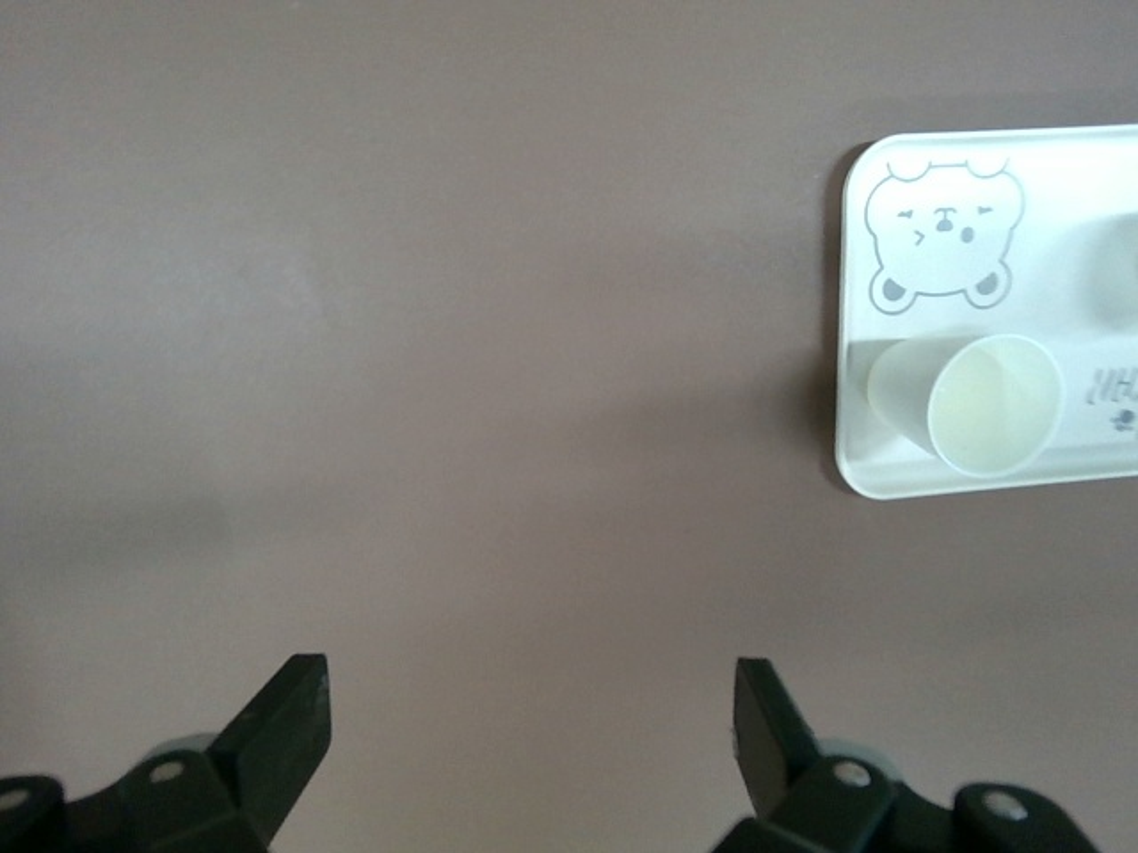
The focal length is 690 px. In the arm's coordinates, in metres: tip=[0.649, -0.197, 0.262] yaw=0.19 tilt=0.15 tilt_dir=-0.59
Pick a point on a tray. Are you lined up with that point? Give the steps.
Tray: at (989, 231)
Where the gripper would land: (512, 454)
Gap right in the image ≈ 0.299 m
Gap up in the image ≈ 0.129 m
Image right, in the arm's axes = (cos(yaw), sin(yaw)) = (cos(0.19), sin(0.19)) = (0.982, 0.189)
Image up, in the arm's axes = (-sin(yaw), cos(yaw)) = (-0.189, 0.982)
Move = gap right × image right + gap up × image up = 0.299 × (0.982, 0.189) + 0.129 × (-0.189, 0.982) = (0.269, 0.183) m
New position = tip + move = (0.649, -0.197) + (0.269, 0.183) = (0.918, -0.014) m
Length of the move = √(0.269² + 0.183²) = 0.325 m
Lined up (within 0.02 m)? 0.325 ≥ 0.02, so no
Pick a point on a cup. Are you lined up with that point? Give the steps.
Cup: at (1005, 416)
Where the gripper would land: (512, 454)
Gap right in the image ≈ 0.269 m
Gap up in the image ≈ 0.026 m
Image right, in the arm's axes = (cos(yaw), sin(yaw)) = (cos(0.19), sin(0.19)) = (0.982, 0.189)
Image up, in the arm's axes = (-sin(yaw), cos(yaw)) = (-0.189, 0.982)
Move = gap right × image right + gap up × image up = 0.269 × (0.982, 0.189) + 0.026 × (-0.189, 0.982) = (0.259, 0.076) m
New position = tip + move = (0.649, -0.197) + (0.259, 0.076) = (0.908, -0.121) m
Length of the move = √(0.259² + 0.076²) = 0.270 m
Lined up (within 0.02 m)? 0.270 ≥ 0.02, so no
